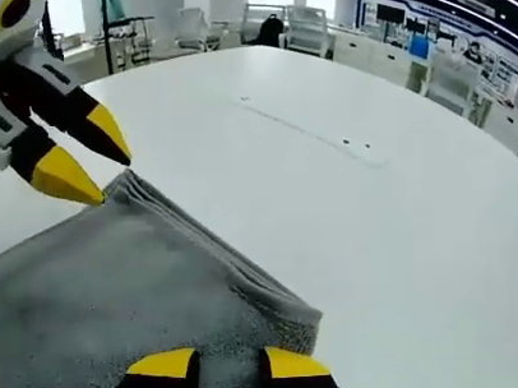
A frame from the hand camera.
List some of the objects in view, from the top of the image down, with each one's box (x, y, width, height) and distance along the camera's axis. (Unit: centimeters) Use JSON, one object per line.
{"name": "white office chair", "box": [239, 4, 47, 41], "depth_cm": 223.8}
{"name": "white office chair", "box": [286, 6, 44, 51], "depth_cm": 204.0}
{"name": "white office chair", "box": [175, 8, 34, 43], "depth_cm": 261.5}
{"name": "black backpack", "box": [253, 14, 32, 33], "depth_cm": 207.0}
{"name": "white cabinet", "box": [333, 33, 43, 38], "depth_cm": 189.1}
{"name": "white cabinet", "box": [370, 43, 42, 45], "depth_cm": 167.2}

